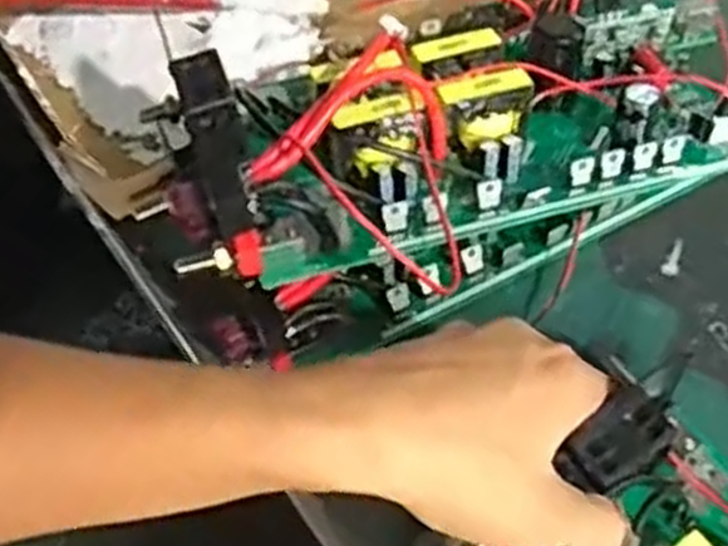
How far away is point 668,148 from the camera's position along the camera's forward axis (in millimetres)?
425

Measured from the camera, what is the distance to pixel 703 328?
45.9 cm

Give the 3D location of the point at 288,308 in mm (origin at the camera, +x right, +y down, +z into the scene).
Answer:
(-33, 15, 429)

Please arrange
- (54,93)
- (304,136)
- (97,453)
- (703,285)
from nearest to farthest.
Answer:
(97,453), (304,136), (703,285), (54,93)

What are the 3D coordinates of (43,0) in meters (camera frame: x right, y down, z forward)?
(-0.190, -0.161, 0.578)

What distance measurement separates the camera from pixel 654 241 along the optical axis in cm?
48.4

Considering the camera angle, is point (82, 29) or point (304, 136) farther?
point (82, 29)

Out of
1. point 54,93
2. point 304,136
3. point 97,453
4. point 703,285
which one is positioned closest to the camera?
point 97,453

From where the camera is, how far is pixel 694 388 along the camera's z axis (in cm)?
44.2

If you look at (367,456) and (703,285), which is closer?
(367,456)

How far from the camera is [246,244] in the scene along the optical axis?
393mm

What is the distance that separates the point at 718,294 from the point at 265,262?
0.718 feet

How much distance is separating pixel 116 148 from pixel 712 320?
31.8 cm

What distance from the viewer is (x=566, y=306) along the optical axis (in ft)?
1.545

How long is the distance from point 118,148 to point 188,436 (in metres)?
0.253

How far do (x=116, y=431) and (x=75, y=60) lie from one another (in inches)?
12.22

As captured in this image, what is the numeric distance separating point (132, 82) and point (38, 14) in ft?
0.259

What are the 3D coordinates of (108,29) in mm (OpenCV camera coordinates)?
(-149, -142, 573)

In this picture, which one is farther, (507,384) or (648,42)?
(648,42)

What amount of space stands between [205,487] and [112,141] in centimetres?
26.4

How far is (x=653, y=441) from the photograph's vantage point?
1.261ft

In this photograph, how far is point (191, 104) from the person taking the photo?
16.17 inches

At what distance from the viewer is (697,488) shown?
0.414m
